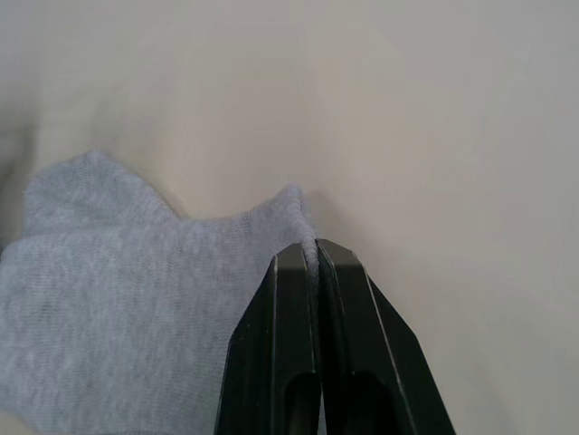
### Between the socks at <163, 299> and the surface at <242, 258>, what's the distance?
Best guess: 3.2 centimeters.

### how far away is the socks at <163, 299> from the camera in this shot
About 11.8 centimeters from the camera.

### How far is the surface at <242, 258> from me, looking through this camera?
Looks like 11.1 centimeters.

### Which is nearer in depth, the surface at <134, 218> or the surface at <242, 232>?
Going with the surface at <242, 232>.

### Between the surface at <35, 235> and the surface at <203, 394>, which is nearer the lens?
The surface at <203, 394> is the nearer one.

